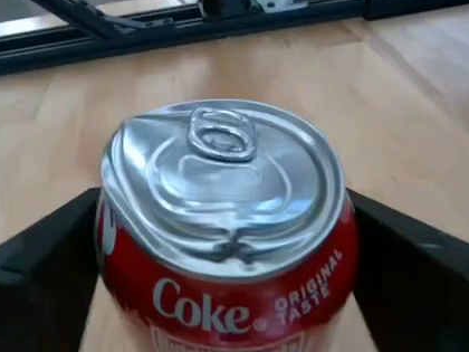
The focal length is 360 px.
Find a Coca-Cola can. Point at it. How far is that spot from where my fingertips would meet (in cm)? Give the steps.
Where the fingertips would meet: at (219, 212), depth ≈ 10.9 cm
Coca-Cola can: at (226, 227), depth ≈ 7.2 cm
Forward = object depth - fingertip depth = 7.2 - 10.9 = -3.7 cm
Right of the fingertips ≈ -0.2 cm
Down from the fingertips ≈ -0.3 cm
Distance = √(forward² + right² + down²) = √((-3.7)² + (-0.2)² + (-0.3)²) = 3.7 cm
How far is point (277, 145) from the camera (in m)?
0.088
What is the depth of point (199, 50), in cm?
40.5
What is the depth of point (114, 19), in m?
0.405
